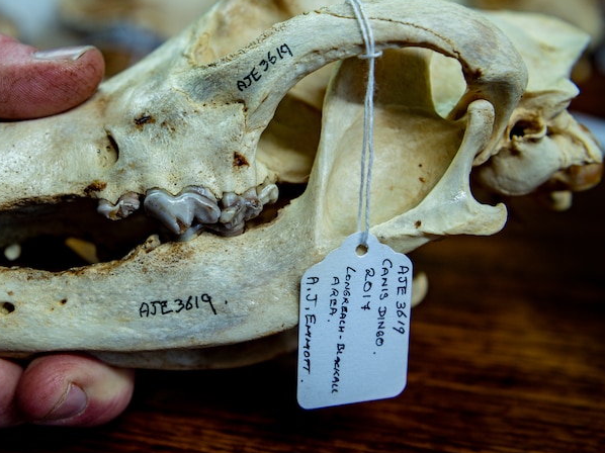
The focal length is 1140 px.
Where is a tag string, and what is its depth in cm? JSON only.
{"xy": [369, 89], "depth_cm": 27.3}
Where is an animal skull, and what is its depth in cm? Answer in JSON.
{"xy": [203, 183], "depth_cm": 27.7}
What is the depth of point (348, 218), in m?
0.282
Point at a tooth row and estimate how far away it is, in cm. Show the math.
Location: (207, 209)
Endpoints: (147, 213), (276, 200)
Size in pixels = sqrt((276 - 147)^2 + (213 - 200)^2) = 130 px
Actual size ≈ 3.1 cm
Depth = focal length * actual size / size in pixels = 1140 * 3.1 / 130 = 27.2 cm
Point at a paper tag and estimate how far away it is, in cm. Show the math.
Location: (353, 326)
Endpoints: (337, 404), (371, 235)
Size in pixels = sqrt((371 - 337)^2 + (404 - 235)^2) = 172 px
Actual size ≈ 4.3 cm
Depth = focal length * actual size / size in pixels = 1140 * 4.3 / 172 = 28.5 cm
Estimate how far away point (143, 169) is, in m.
0.279
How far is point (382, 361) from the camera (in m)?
0.285
